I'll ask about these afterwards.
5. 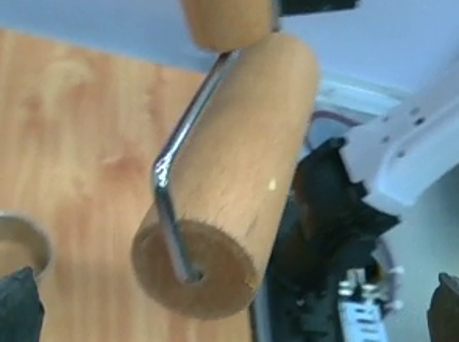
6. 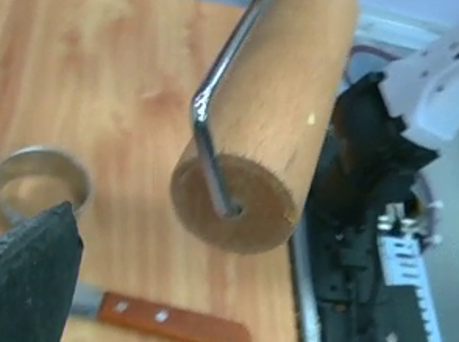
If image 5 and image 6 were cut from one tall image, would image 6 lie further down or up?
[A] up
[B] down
[B]
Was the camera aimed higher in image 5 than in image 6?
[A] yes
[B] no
[A]
